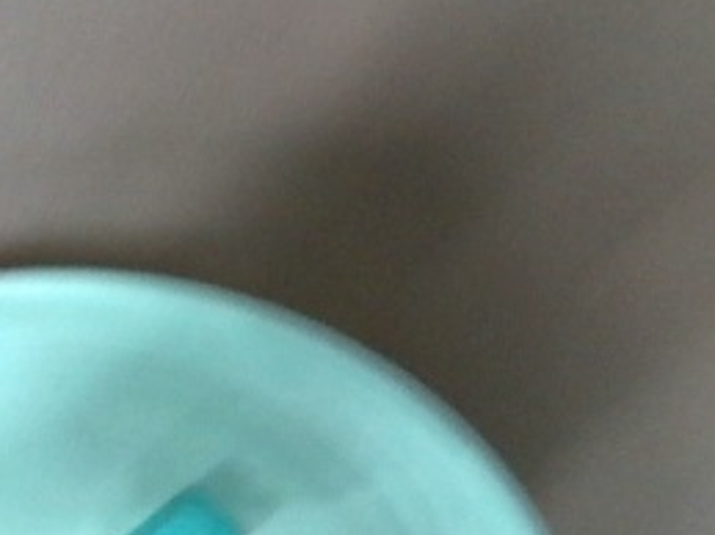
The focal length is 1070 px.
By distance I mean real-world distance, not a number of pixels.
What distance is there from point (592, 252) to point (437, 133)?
0.039m

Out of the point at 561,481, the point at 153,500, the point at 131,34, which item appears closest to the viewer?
the point at 131,34

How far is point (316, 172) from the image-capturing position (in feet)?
0.649

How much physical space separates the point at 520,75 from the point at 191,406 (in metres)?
0.085

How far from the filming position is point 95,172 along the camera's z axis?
190 millimetres

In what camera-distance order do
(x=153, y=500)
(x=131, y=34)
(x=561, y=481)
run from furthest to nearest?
(x=561, y=481), (x=153, y=500), (x=131, y=34)

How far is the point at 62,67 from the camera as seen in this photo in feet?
0.603

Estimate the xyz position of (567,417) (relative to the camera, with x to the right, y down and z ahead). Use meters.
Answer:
(0.041, 0.030, 0.222)

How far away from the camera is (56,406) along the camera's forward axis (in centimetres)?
19.6

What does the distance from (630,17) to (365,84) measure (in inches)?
1.92

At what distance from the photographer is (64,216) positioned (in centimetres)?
19.1

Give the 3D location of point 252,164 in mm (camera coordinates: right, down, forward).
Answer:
(-20, -19, 195)

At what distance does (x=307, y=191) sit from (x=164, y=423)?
51 mm

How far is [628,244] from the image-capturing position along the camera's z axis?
0.213 m

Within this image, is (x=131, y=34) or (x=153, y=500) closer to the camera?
(x=131, y=34)

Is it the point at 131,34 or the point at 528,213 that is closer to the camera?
the point at 131,34

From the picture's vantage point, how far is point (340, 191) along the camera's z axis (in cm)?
20.0

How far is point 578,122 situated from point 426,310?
0.146 feet

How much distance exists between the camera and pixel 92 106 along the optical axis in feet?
0.612

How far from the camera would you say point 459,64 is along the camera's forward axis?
19.7 cm

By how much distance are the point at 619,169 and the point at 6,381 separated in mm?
121

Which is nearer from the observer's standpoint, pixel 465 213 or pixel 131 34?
pixel 131 34

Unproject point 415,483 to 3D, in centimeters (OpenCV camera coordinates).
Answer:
(1.0, 4.0, 20.4)
